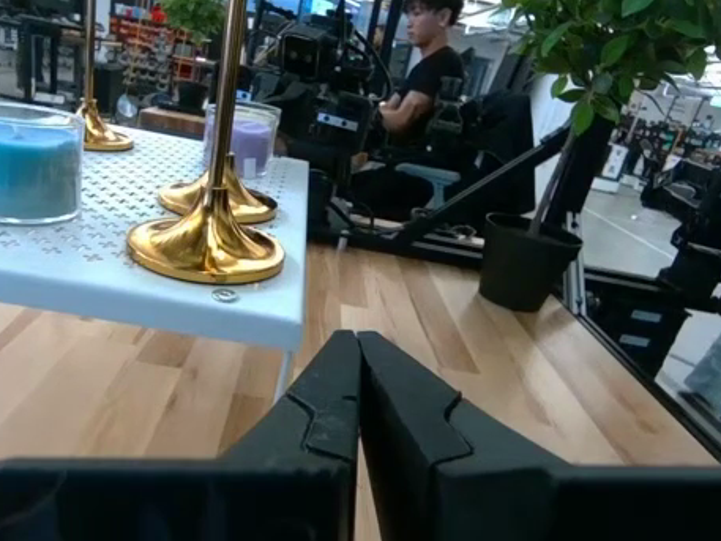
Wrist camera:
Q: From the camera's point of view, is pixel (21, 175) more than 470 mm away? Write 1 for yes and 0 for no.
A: 0
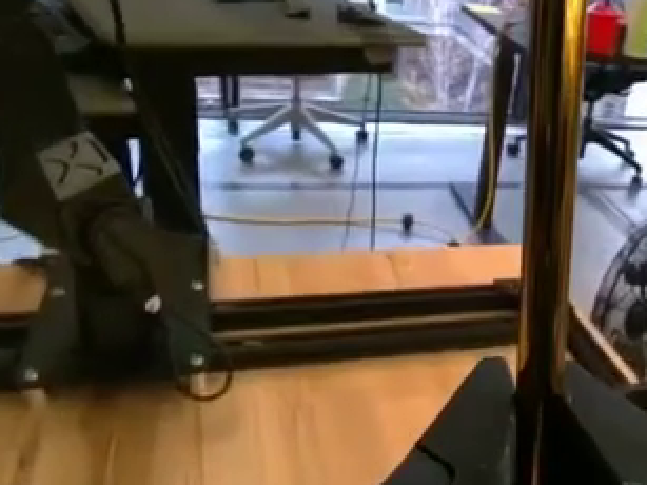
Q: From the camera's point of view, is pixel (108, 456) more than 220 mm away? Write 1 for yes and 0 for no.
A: 1
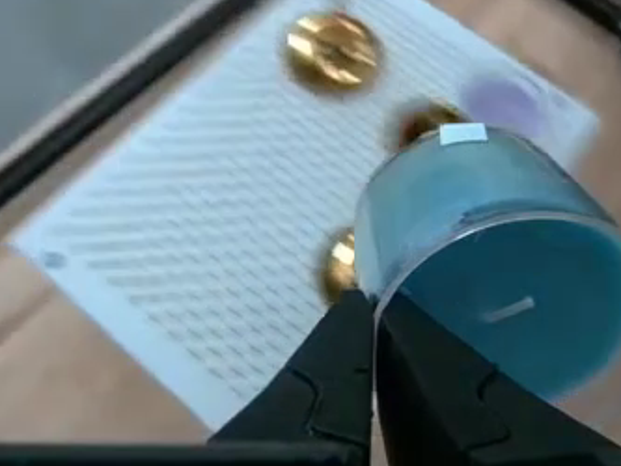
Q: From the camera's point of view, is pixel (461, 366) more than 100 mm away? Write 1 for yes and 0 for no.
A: 0
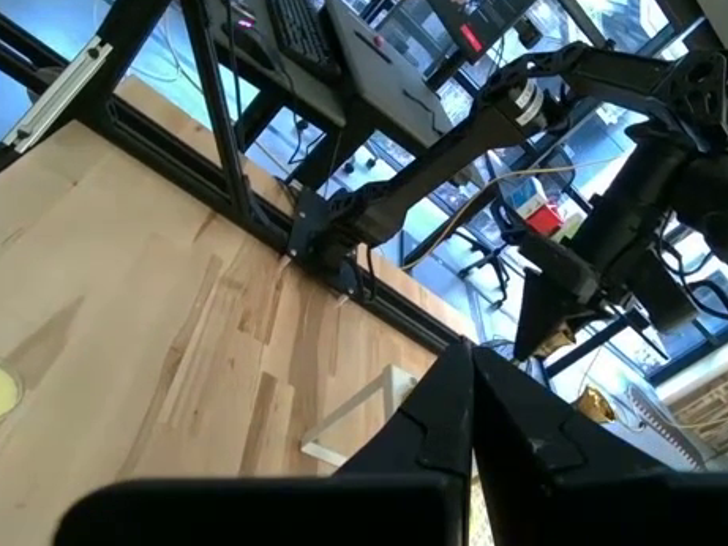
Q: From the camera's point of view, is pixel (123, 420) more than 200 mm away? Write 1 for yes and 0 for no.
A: 1
